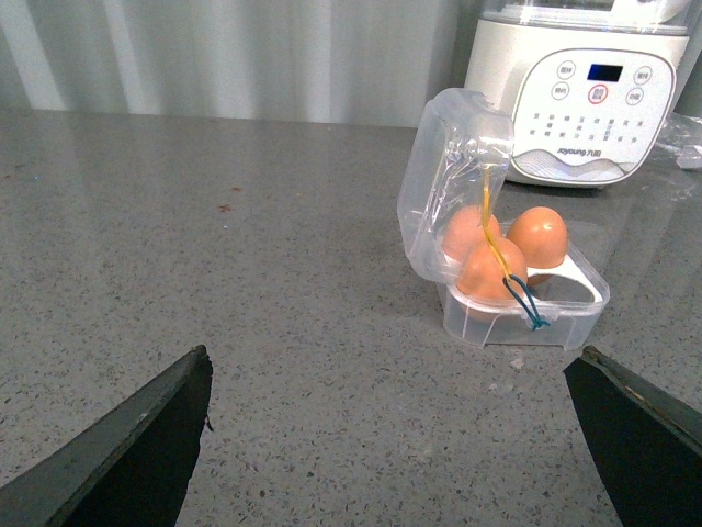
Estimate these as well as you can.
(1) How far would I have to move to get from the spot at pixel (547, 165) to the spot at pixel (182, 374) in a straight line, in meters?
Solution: It comes to 0.487 meters.
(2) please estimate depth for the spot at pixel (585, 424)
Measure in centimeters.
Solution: 9.5 centimeters or so.
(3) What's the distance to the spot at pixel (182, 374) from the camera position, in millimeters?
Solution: It's roughly 86 millimeters from the lens.
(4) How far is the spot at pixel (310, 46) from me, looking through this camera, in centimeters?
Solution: Roughly 67.7 centimeters.
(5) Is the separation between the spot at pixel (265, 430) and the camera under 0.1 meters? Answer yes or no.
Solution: No
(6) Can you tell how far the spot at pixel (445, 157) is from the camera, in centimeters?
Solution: I'd estimate 23.0 centimeters.
